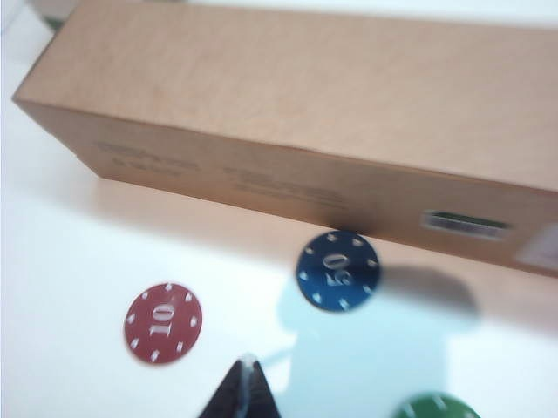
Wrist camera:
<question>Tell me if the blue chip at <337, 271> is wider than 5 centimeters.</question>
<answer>no</answer>
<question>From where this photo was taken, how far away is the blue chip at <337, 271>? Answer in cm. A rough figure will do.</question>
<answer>I'd say 18 centimeters.</answer>
